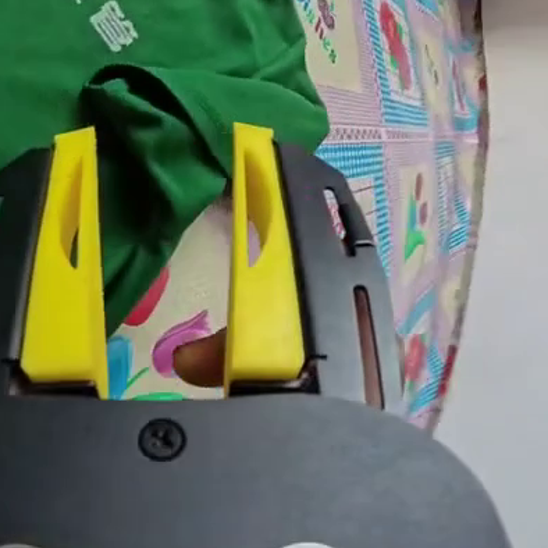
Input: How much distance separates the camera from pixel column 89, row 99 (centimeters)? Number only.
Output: 16.4
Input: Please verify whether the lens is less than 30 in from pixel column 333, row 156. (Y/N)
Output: Y
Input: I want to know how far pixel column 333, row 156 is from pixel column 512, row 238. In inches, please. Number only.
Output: 33.1
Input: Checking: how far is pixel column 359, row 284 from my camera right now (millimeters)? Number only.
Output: 85
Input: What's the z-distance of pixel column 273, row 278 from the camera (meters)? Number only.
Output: 0.081
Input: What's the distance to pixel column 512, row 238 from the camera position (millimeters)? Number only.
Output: 994
